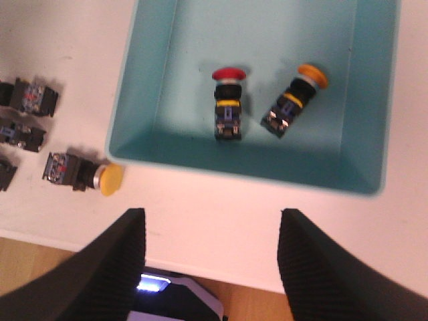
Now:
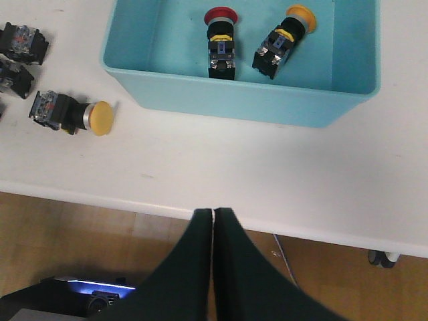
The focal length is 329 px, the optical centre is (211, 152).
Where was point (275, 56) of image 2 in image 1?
[283, 121]
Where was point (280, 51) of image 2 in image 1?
[288, 117]
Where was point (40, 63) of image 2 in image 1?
[51, 116]
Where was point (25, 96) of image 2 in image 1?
[38, 150]
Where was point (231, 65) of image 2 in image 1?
[238, 132]
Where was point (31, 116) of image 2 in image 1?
[44, 177]
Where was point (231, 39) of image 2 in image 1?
[238, 103]
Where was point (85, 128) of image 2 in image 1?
[95, 188]
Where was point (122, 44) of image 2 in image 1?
[128, 119]
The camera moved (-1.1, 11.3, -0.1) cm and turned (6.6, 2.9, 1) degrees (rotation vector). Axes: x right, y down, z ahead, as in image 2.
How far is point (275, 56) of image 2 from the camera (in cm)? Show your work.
Same point in image 1: (283, 121)
Lens distortion: small
Corrected for the turn = (283, 121) rotated by (-6.6, -2.9, -1) degrees = (265, 158)
Shift in y = 158 - 56 = 102 px
Pixels from centre = 158 - 152 = 6 px
Depth = (focal length · move down - pixels from centre · move ahead) / shift = (329 · 11.3 - 6 · (-0.1)) / 102 = (3717.7 - (-0.6)) / 102 = 3718.3 / 102 = 36.5 cm
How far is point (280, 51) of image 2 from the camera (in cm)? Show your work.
Same point in image 1: (288, 117)
Lens distortion: small
Corrected for the turn = (288, 117) rotated by (-6.6, -2.9, -1) degrees = (270, 154)
Shift in y = 154 - 51 = 103 px
Pixels from centre = 154 - 152 = 2 px
Depth = (focal length · move down - pixels from centre · move ahead) / shift = (329 · 11.3 - 2 · (-0.1)) / 103 = (3717.7 - (-0.2)) / 103 = 3717.9 / 103 = 36.1 cm
